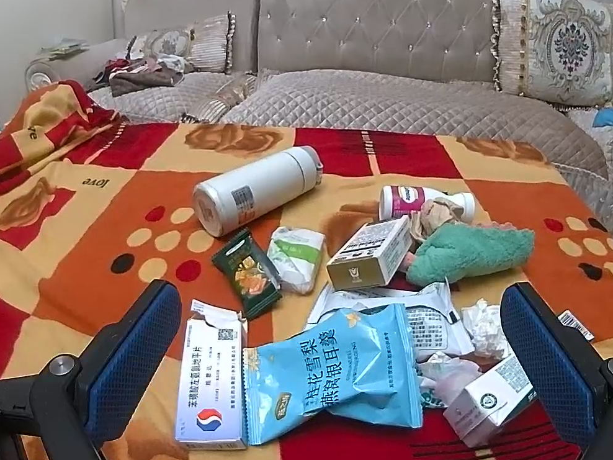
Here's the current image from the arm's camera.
Confirm or deny: the white flask is wider than 3 centimetres. (Y/N)
Answer:
Y
How distant is the white medicine box near [213, 388] from the dark green packet near [247, 273]? No need to be exact. Say it as you would aloud.
Answer:
Twelve centimetres
Which is at less depth: the teal cloth or the pink-labelled bottle?
Answer:
The teal cloth
Which one is more in the foreground, the small olive box near [368, 254] or the white medicine box near [213, 388]?
Answer:
The white medicine box
